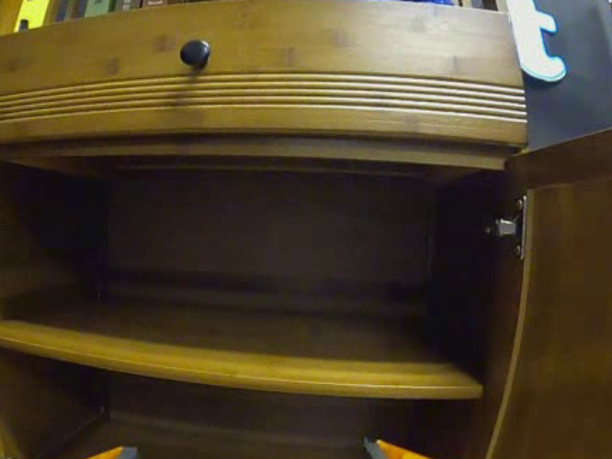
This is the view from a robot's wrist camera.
1. Could you check which is nearer to the camera, pixel (303, 414) or the brown wooden shoe cabinet at (244, 81)?
brown wooden shoe cabinet at (244, 81)
2. I'd like the distance from the camera to the bare inner shelf at (230, 357). Give it in inches. Just the number.
16
3. what's the real distance the bare inner shelf at (230, 357) to the dark knob at (194, 53)
Give it in inches. Just the number.
12
